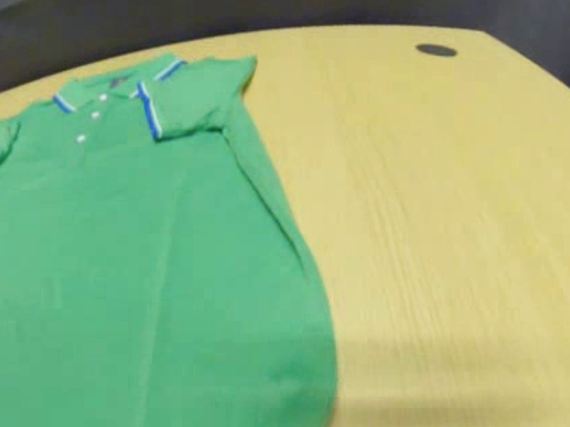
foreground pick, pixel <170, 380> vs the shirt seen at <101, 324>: Pixel <170, 380>.
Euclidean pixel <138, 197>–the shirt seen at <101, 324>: 122 millimetres.
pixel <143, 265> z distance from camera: 256 millimetres.
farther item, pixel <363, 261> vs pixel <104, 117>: Pixel <104, 117>.
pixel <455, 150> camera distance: 336 millimetres.
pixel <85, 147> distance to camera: 388 millimetres.
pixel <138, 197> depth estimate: 312 millimetres.
